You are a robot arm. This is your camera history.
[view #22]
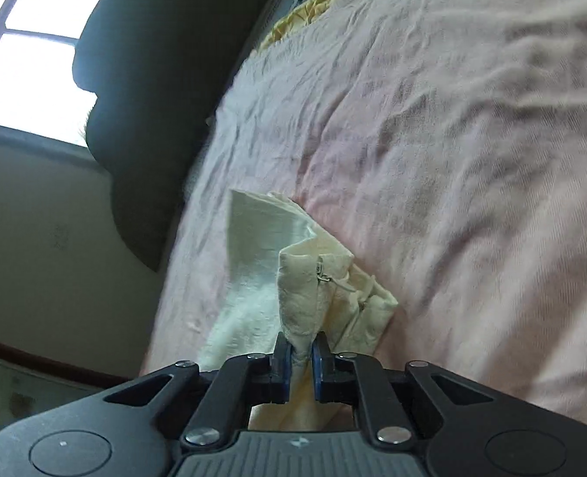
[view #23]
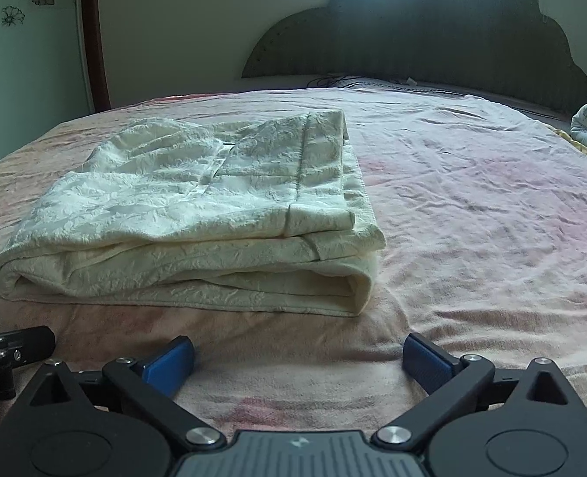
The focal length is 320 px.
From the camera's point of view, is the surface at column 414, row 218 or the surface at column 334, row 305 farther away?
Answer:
the surface at column 414, row 218
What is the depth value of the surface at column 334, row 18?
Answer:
1.160 m
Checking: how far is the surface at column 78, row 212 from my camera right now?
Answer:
0.166 m
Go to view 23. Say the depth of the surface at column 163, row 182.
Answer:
0.229 m
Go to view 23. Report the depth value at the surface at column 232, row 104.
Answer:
0.597 m
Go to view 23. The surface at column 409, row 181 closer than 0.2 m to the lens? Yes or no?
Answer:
no
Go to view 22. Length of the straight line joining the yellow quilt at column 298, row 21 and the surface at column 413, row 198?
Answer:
0.498 m
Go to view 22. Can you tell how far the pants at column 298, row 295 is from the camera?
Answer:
0.122 m
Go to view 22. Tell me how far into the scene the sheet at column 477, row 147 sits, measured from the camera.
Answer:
0.104 m
